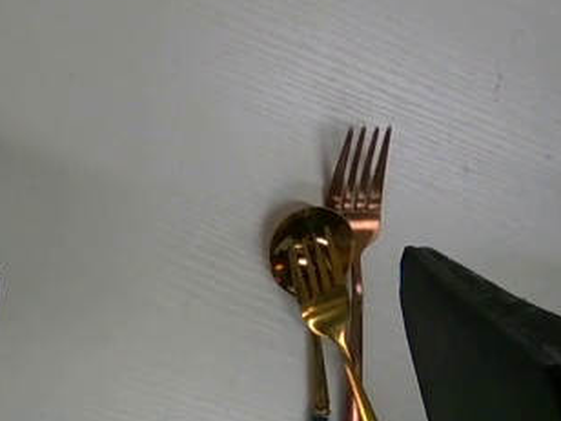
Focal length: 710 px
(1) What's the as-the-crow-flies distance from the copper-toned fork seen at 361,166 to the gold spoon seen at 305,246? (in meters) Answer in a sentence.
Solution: It comes to 0.048 meters.
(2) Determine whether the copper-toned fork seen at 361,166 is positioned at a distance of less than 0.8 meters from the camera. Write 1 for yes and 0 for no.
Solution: 1
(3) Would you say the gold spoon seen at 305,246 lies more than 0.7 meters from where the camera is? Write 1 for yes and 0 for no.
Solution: 0
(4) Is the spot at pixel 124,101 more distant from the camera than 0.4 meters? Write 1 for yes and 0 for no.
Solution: 0
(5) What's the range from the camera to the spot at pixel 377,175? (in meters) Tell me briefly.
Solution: 0.332 meters or so.
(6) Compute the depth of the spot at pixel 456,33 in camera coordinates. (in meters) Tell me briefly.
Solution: Somewhere near 0.336 meters.
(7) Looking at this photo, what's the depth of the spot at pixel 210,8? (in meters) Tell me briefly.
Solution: Roughly 0.305 meters.
